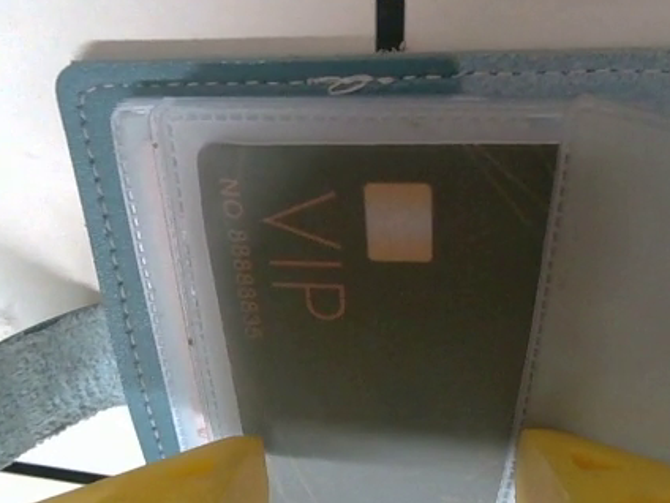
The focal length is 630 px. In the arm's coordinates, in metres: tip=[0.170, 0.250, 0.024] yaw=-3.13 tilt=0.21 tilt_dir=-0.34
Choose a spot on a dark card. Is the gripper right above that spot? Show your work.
Dark card: at (378, 310)
Where the gripper would land: (395, 451)
Error right in the picture ~ -0.002 m
Error up in the picture ~ 0.026 m
Picture right, in the arm's axes = (cos(yaw), sin(yaw)) = (cos(-3.13), sin(-3.13)) = (-1.000, -0.012)
Picture up, in the arm's axes = (-sin(yaw), cos(yaw)) = (0.012, -1.000)
Move = error right * picture right + error up * picture up = -0.002 * (-1.000, -0.012) + 0.026 * (0.012, -1.000) = (0.002, -0.026) m
Goal = tip + move = (0.170, 0.250) + (0.002, -0.026) = (0.172, 0.224) m
Distance to move = sqrt(0.002**2 + (-0.026)**2) = 0.026 m
Lined up (within 0.02 m)? 0.026 >= 0.02, so no
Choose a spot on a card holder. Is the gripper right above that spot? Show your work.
Card holder: at (269, 73)
Where the gripper would land: (395, 451)
Error right in the picture ~ -0.016 m
Error up in the picture ~ 0.056 m
Picture right, in the arm's axes = (cos(yaw), sin(yaw)) = (cos(-3.13), sin(-3.13)) = (-1.000, -0.012)
Picture up, in the arm's axes = (-sin(yaw), cos(yaw)) = (0.012, -1.000)
Move = error right * picture right + error up * picture up = -0.016 * (-1.000, -0.012) + 0.056 * (0.012, -1.000) = (0.017, -0.056) m
Goal = tip + move = (0.170, 0.250) + (0.017, -0.056) = (0.187, 0.194) m
Distance to move = sqrt(0.017**2 + (-0.056)**2) = 0.059 m
Lined up (within 0.02 m)? 0.059 >= 0.02, so no
